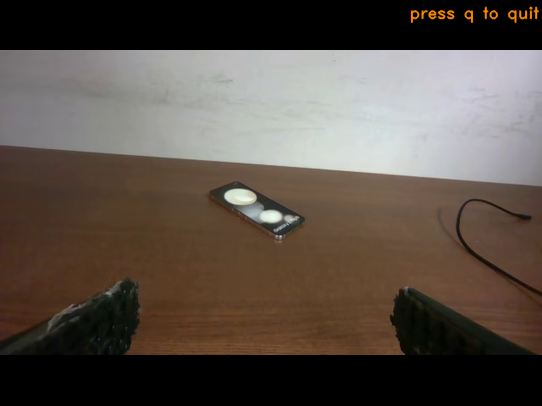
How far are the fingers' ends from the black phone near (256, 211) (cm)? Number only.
35.8
